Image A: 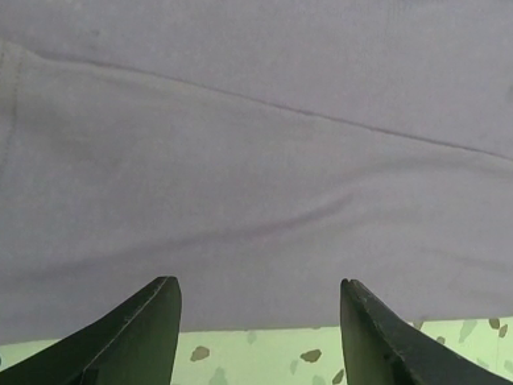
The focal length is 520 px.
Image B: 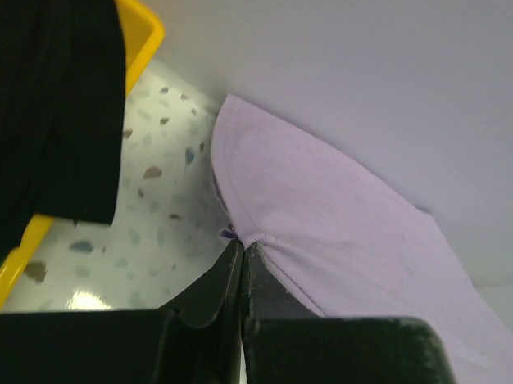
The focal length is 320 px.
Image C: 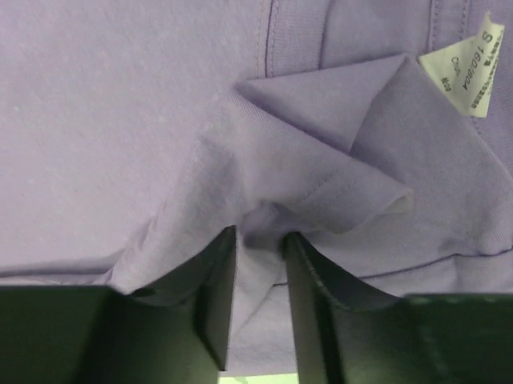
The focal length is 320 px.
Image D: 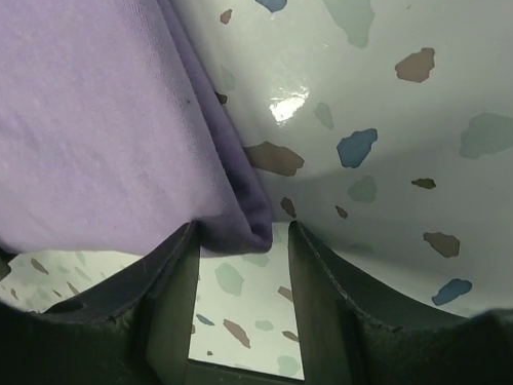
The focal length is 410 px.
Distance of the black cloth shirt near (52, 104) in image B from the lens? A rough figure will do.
227 mm

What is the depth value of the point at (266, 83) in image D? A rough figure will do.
122 mm

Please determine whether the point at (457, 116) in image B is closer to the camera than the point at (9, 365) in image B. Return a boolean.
false

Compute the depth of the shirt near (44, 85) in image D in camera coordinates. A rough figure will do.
156 mm

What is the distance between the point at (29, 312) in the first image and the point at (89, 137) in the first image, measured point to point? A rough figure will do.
81 mm

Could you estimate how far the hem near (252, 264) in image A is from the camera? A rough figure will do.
270 mm

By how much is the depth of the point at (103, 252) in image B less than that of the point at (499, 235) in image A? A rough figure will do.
46 mm

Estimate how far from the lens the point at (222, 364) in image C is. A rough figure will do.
95 mm

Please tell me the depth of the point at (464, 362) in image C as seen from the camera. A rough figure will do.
29 mm

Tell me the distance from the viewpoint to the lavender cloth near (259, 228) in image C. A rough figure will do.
153 mm

